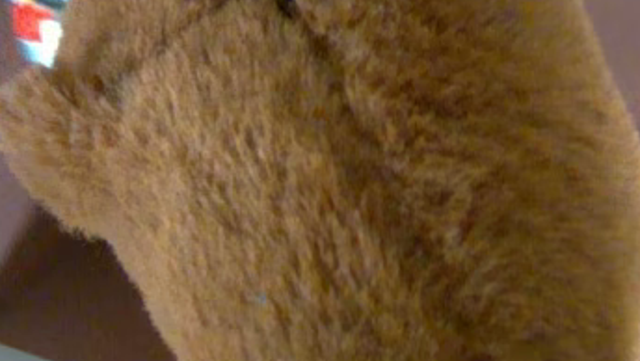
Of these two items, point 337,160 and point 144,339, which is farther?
point 144,339

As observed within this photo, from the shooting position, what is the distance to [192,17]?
0.077m

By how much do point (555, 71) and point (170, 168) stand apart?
48 millimetres

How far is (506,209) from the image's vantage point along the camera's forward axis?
0.067 metres

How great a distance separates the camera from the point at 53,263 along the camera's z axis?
9.20 inches

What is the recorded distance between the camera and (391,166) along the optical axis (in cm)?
6.9

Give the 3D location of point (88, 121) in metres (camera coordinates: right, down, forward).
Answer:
(-0.028, -0.007, 0.079)

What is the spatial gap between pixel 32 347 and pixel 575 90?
0.194m

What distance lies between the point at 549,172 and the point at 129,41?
54 mm

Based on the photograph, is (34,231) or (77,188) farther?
(34,231)

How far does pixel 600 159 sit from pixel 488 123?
0.57 inches

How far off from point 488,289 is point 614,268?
1.6cm

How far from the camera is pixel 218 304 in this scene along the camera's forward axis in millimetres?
72

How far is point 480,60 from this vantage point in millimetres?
70

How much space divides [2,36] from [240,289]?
13.4 cm

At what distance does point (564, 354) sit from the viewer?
6.5 centimetres

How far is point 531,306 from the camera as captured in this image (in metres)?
0.065

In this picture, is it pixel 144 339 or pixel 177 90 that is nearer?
pixel 177 90

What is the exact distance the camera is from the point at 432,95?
70 millimetres

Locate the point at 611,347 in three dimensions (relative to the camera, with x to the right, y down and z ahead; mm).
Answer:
(34, 19, 66)

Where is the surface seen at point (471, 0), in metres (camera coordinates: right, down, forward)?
(0.018, -0.022, 0.071)
